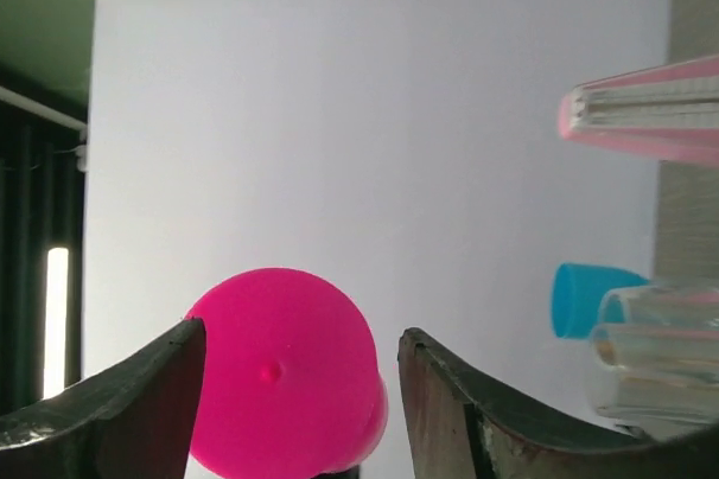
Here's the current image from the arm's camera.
Distance to the camera of the pink wedge-shaped box near x=714, y=110, compared with the pink cup: farther.
If the pink cup were picked up and set down at the pink wedge-shaped box near x=714, y=110, it would have traveled across the image to the right.
The way the pink wedge-shaped box near x=714, y=110 must go, vertically in the frame, to land at the pink cup is down.
